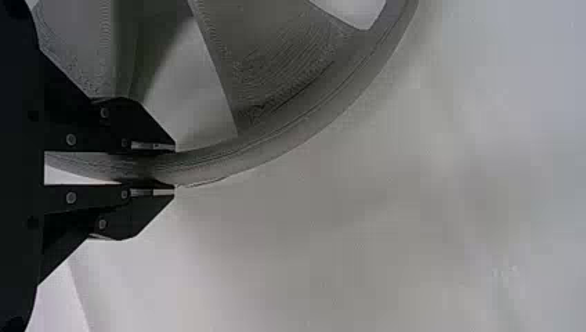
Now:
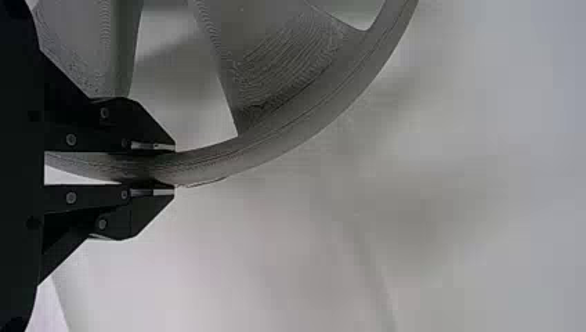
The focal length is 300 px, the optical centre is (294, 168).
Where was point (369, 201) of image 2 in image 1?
[515, 249]
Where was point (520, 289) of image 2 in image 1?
out of view
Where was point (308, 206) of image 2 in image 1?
[429, 260]
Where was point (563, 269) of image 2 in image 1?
out of view
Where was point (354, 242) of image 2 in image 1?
[497, 309]
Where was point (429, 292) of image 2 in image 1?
out of view
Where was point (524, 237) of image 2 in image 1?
out of view
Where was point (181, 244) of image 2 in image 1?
[258, 315]
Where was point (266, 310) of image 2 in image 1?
out of view
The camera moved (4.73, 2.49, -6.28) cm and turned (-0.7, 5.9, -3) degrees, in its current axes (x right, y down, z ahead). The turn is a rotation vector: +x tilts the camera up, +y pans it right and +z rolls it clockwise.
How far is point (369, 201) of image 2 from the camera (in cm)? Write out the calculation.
In image 1: (515, 249)
Lens distortion: small
Without the rotation = (515, 249) rotated by (0.7, -5.9, 3) degrees = (466, 250)
Disparity in x = 466 − 369 = 97 px
Pixels from centre = 466 − 294 = 172 px
Depth = (focal length × move right − pixels from centre × move ahead) / disparity = (300 × 4.73 − 172 × (-6.28)) / 97 = (1419 − (-1080.16)) / 97 = 2499.16 / 97 = 25.8 cm
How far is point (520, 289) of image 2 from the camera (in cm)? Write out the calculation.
In image 1: out of view, so can't triangulate
Depth ≈ 26.1 cm
